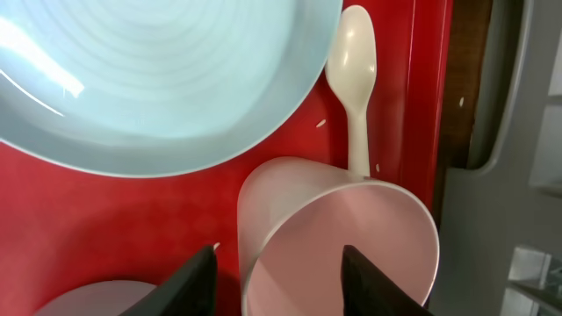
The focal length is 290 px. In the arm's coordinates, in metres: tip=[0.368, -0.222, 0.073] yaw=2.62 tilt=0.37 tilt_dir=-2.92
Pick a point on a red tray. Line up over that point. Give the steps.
Red tray: at (94, 228)
Where the gripper would land: (249, 200)
Offset right in the picture ≈ -0.080 m
Offset up in the picture ≈ -0.015 m
Picture right, in the arm's axes = (cos(yaw), sin(yaw)) = (cos(2.62), sin(2.62)) = (-0.867, 0.498)
Picture up, in the arm's axes = (-sin(yaw), cos(yaw)) = (-0.498, -0.867)
Move = offset right · picture right + offset up · picture up = -0.080 · (-0.867, 0.498) + (-0.015) · (-0.498, -0.867) = (0.077, -0.027) m
Goal = tip + move = (0.368, -0.222) + (0.077, -0.027) = (0.445, -0.249) m
Distance to move = √(0.077² + (-0.027)²) = 0.082 m
Lined up already (within 0.02 m)? 0.082 ≥ 0.02, so no
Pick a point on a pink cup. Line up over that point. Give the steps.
Pink cup: at (387, 222)
Where the gripper would land: (249, 200)
Offset right in the picture ≈ 0.050 m
Offset up in the picture ≈ 0.002 m
Picture right, in the arm's axes = (cos(yaw), sin(yaw)) = (cos(2.62), sin(2.62)) = (-0.867, 0.498)
Picture up, in the arm's axes = (-sin(yaw), cos(yaw)) = (-0.498, -0.867)
Move = offset right · picture right + offset up · picture up = 0.050 · (-0.867, 0.498) + 0.002 · (-0.498, -0.867) = (-0.044, 0.023) m
Goal = tip + move = (0.368, -0.222) + (-0.044, 0.023) = (0.324, -0.199) m
Distance to move = √((-0.044)² + 0.023²) = 0.050 m
Lined up already (within 0.02 m)? 0.050 ≥ 0.02, so no
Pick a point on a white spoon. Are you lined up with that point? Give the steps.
White spoon: at (352, 60)
Where the gripper would land: (249, 200)
Offset right in the picture ≈ 0.060 m
Offset up in the picture ≈ 0.075 m
Picture right, in the arm's axes = (cos(yaw), sin(yaw)) = (cos(2.62), sin(2.62)) = (-0.867, 0.498)
Picture up, in the arm's axes = (-sin(yaw), cos(yaw)) = (-0.498, -0.867)
Move = offset right · picture right + offset up · picture up = 0.060 · (-0.867, 0.498) + 0.075 · (-0.498, -0.867) = (-0.089, -0.035) m
Goal = tip + move = (0.368, -0.222) + (-0.089, -0.035) = (0.279, -0.257) m
Distance to move = √((-0.089)² + (-0.035)²) = 0.096 m
Lined up (within 0.02 m)? 0.096 ≥ 0.02, so no
